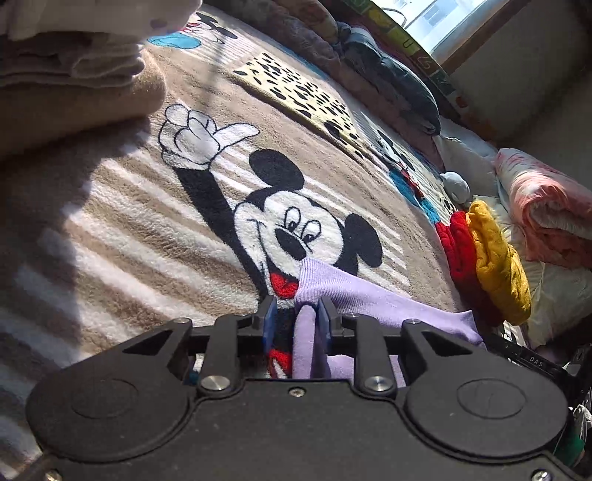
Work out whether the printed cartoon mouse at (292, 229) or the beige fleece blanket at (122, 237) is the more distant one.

printed cartoon mouse

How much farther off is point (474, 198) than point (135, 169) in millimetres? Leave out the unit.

803

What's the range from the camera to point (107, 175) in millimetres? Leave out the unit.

138

